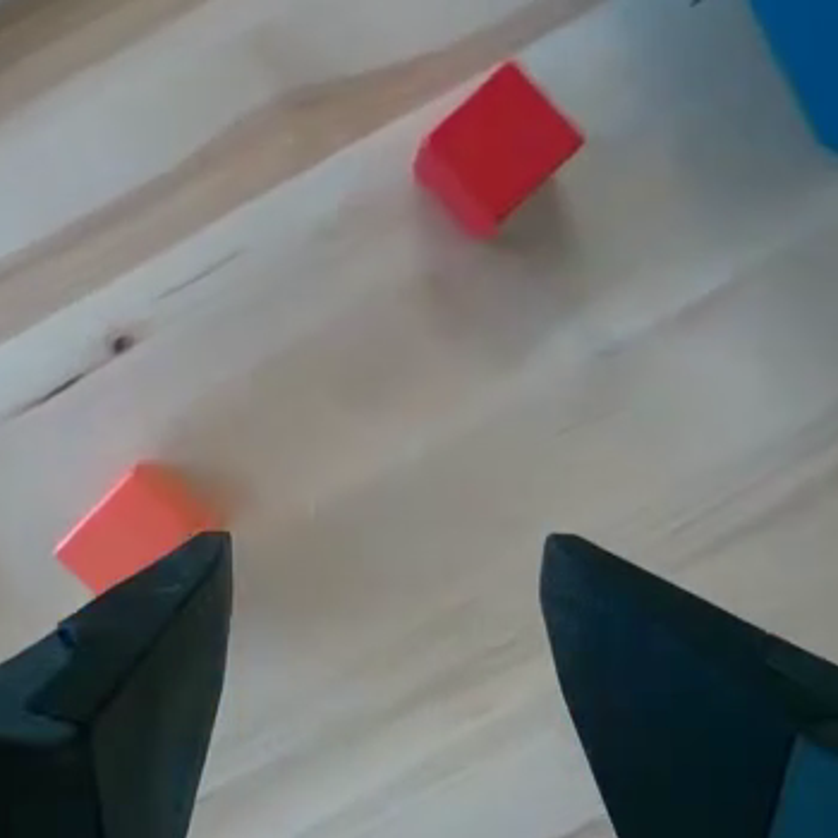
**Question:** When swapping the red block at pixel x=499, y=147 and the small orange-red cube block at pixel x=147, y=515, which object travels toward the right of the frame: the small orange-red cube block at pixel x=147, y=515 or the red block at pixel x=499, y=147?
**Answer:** The small orange-red cube block

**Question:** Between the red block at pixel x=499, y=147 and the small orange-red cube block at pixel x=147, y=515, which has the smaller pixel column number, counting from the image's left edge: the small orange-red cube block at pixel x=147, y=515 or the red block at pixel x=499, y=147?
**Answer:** The small orange-red cube block

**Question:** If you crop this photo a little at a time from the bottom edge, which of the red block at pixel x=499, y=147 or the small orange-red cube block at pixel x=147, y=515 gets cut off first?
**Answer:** The small orange-red cube block

